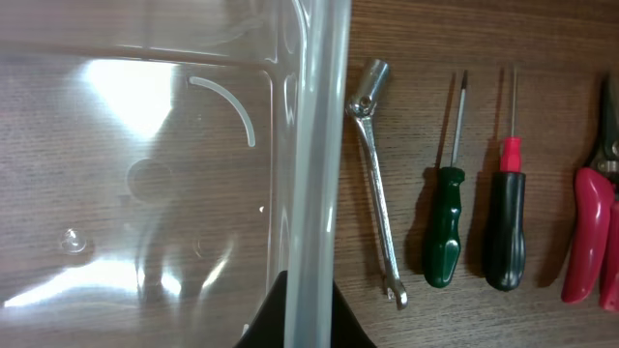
Operator: farther from camera: the spot at pixel (443,303) than the spot at pixel (251,292)? (yes/no)
Robot: Yes.
Operator: If you measured straight from the spot at pixel (251,292) to the spot at pixel (378,159) with a ruler, what would you get, in millimetres? Number only.
Robot: 107
Operator: Can you tell how far the spot at pixel (461,84) is from the camera, in millimetres? Number only.
Robot: 206
Operator: checking depth order, the spot at pixel (216,251) or the spot at pixel (427,203) nearer the camera?
Robot: spot at pixel (216,251)
Operator: depth of the spot at pixel (378,159)
In millimetres, please. Number only.
Robot: 193
Operator: Depth of the spot at pixel (420,160) from the viewer, in millimetres? Number only.
Robot: 199
